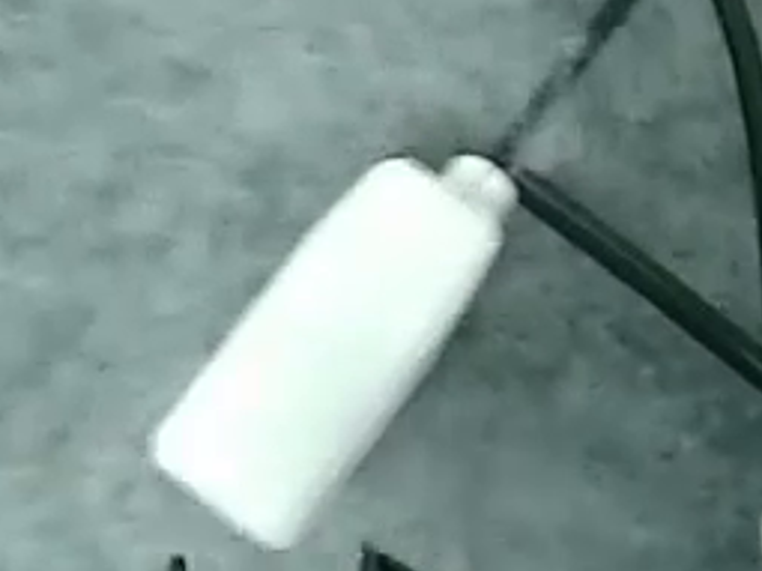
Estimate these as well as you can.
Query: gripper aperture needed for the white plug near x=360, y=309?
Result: 19 millimeters
